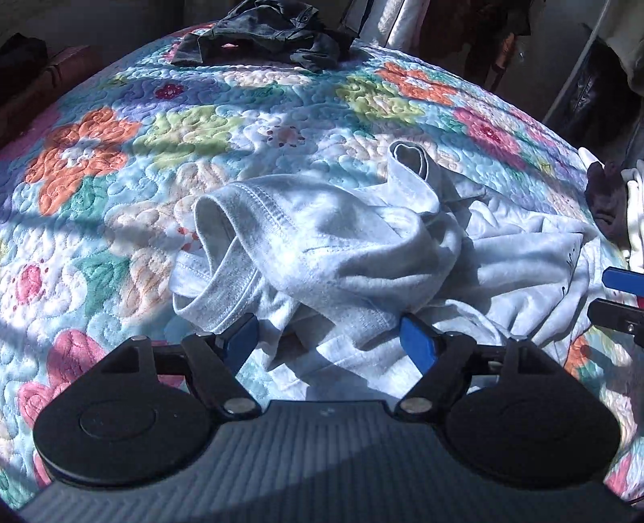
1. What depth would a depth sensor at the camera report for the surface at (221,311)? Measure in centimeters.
15.4 cm.
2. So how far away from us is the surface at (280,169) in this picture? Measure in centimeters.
29.5 cm.
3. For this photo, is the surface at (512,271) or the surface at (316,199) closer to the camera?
The surface at (316,199).
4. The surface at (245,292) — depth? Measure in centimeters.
15.1 cm.
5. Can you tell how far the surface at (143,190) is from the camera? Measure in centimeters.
24.4 cm.
